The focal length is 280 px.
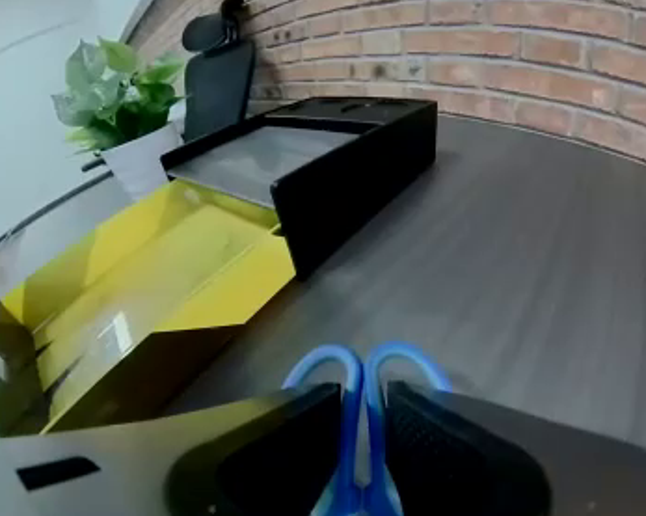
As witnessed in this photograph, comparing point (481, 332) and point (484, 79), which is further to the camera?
point (484, 79)

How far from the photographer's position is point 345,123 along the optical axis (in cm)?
27.2

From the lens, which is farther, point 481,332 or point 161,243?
point 161,243

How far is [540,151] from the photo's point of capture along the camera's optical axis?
0.320m

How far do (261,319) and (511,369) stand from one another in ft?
0.521

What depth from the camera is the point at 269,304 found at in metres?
0.202

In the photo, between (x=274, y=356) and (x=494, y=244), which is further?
(x=494, y=244)

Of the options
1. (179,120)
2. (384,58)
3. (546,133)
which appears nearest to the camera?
(546,133)

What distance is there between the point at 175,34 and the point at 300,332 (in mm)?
1850

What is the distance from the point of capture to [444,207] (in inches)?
9.99

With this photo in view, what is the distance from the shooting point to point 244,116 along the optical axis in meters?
0.820

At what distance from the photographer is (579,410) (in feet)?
0.324

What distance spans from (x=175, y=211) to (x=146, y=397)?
0.216 meters

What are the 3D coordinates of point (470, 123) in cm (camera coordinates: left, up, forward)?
(-27.2, 25.4, 44.9)

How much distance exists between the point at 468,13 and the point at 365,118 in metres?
0.369

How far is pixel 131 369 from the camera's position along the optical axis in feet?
0.431

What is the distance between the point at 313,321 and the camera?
18.4 cm

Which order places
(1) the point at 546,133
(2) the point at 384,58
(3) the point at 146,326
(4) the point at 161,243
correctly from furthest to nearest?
(2) the point at 384,58, (1) the point at 546,133, (4) the point at 161,243, (3) the point at 146,326

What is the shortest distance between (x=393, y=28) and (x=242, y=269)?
0.611 m

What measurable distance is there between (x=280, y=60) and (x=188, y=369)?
36.74 inches

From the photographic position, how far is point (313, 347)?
0.169 meters

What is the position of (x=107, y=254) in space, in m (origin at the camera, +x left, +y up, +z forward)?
(0.222, 0.002, 0.259)

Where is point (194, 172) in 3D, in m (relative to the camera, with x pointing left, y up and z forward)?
(0.132, 0.085, 0.272)
